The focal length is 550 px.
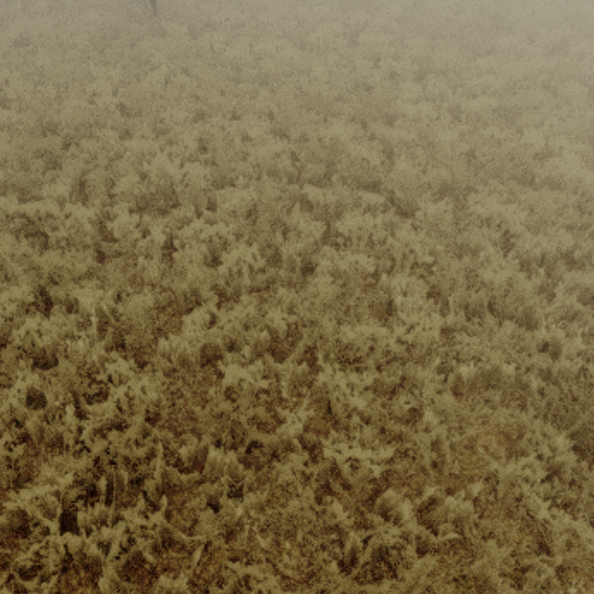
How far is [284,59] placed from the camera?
38.6ft

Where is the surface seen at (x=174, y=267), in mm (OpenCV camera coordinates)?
(-1596, -397, 6966)

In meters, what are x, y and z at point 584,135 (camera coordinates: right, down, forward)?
(4.62, -2.69, 9.34)

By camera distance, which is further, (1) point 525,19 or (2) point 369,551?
(1) point 525,19

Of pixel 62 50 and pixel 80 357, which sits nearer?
pixel 80 357

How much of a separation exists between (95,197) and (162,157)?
1.16 metres

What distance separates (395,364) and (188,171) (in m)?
4.15

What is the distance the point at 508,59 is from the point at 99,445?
11.5 m

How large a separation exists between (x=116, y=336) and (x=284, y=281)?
210 centimetres

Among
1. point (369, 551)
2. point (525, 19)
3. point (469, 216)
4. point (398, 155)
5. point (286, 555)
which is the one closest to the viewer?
point (369, 551)

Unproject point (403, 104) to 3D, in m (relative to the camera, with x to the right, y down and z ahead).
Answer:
(1.91, -3.56, 10.01)

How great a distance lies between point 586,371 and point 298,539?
3.63m

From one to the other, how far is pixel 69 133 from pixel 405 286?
6.37m

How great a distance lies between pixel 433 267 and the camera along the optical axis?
699cm

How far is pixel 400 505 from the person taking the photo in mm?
4704

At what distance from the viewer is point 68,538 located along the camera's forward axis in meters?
4.18

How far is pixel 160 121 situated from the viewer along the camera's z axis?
32.9 ft

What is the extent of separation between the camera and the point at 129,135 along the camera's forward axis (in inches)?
377

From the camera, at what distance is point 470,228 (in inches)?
284

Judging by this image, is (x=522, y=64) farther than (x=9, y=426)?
Yes

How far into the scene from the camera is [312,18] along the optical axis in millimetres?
13672

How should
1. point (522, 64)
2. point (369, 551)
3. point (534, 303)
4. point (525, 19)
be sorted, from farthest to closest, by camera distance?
point (525, 19) → point (522, 64) → point (534, 303) → point (369, 551)

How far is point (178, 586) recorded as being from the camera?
419 cm
